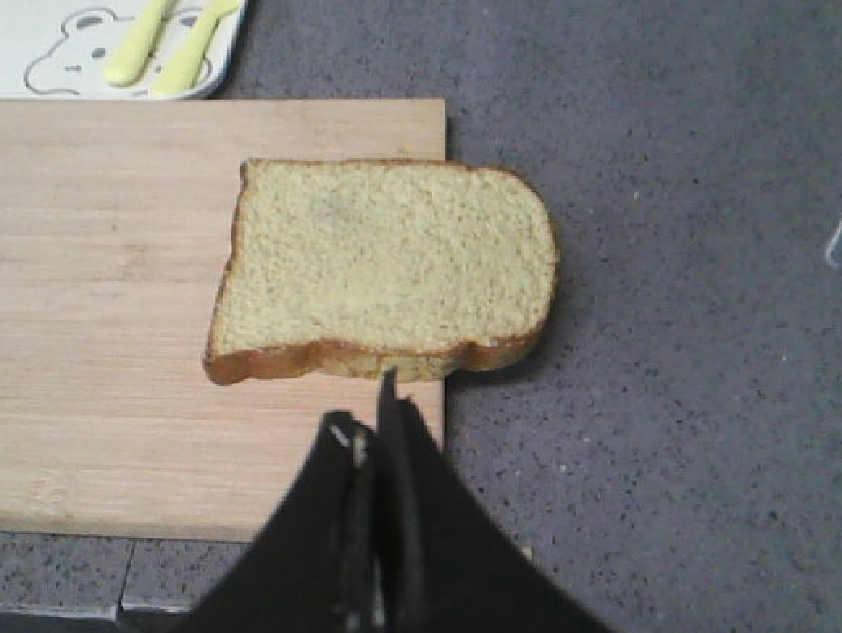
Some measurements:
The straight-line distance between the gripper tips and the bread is 0.221 m.
